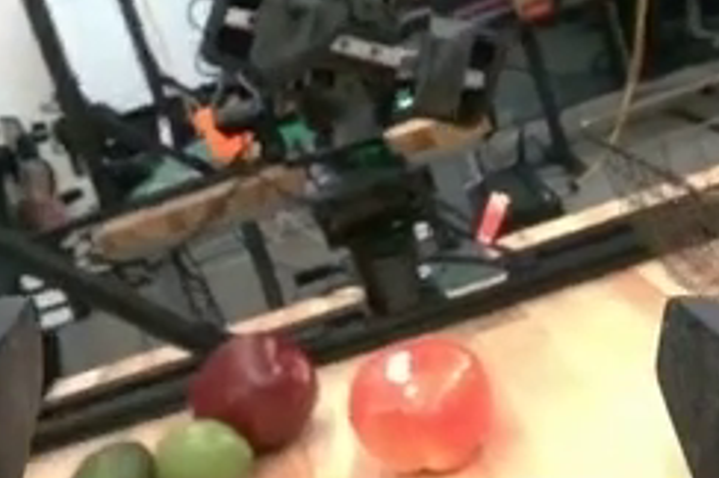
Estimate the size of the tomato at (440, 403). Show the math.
True span ≈ 8.0 cm
Edges: (348, 409), (492, 400)
Apparent span = sqrt((492 - 348)^2 + (409 - 400)^2) = 144 px
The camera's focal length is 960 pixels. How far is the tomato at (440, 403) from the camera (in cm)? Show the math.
Distance from the camera = focal length * true span / apparent span = 960 * 8.0 / 144 = 53.3 cm
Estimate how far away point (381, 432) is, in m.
0.530
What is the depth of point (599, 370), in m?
0.591
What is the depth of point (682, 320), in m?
0.105
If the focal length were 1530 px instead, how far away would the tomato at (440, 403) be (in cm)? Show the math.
Distance from the camera = focal length * true span / apparent span = 1530 * 8.0 / 144 = 85.0 cm
